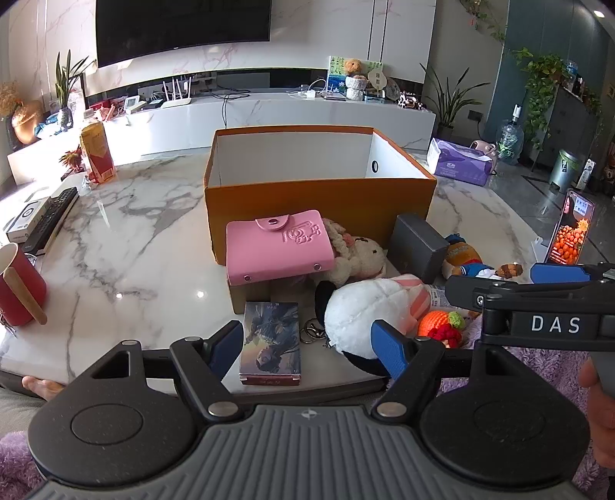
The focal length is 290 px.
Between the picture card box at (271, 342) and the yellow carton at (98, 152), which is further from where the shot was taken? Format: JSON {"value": "yellow carton"}
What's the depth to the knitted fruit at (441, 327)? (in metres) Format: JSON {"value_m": 0.230}
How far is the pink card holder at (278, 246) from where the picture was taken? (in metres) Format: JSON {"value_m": 0.271}
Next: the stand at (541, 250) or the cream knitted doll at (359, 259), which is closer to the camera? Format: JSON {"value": "cream knitted doll"}
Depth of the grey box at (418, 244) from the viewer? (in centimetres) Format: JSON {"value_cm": 32.2}
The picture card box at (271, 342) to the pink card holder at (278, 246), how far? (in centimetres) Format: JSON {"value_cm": 9.0}
